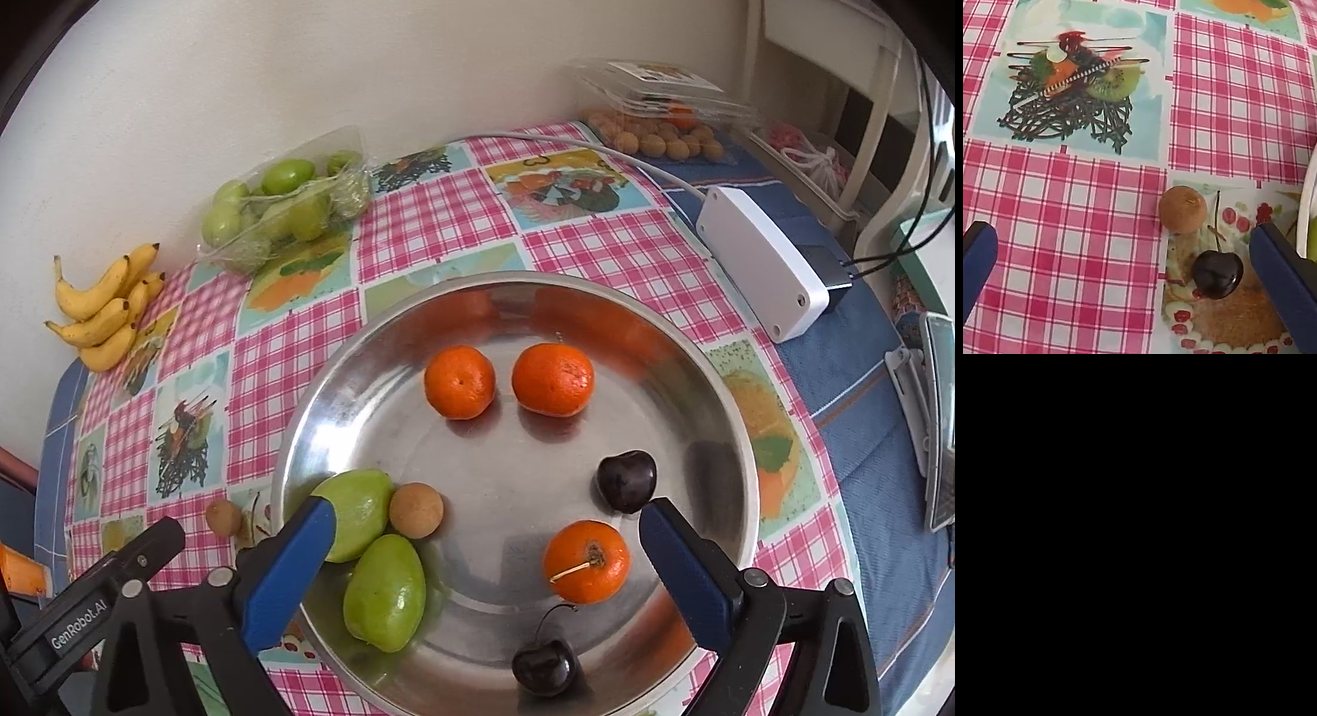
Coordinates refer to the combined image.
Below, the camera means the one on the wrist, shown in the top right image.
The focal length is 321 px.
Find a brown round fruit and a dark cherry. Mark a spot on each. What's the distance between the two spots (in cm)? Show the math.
Brown round fruit: pixel (1181, 209), depth ≈ 15.8 cm
Dark cherry: pixel (1216, 273), depth ≈ 15.1 cm
Difference in the image plane ≈ 4.0 cm
Depth difference = 15.8 − 15.1 = 0.7 cm
Distance = √(difference in the image plane² + depth difference²) = √(4.0² + 0.7²) = 4.1 cm
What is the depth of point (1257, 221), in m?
0.182
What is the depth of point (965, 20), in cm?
21.1
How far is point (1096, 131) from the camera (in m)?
0.192
